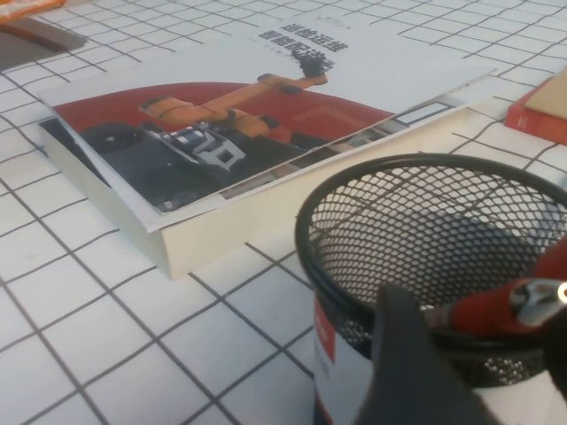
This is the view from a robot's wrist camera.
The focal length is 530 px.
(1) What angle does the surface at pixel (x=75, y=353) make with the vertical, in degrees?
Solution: 90 degrees
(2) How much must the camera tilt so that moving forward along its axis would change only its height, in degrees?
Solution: 54 degrees
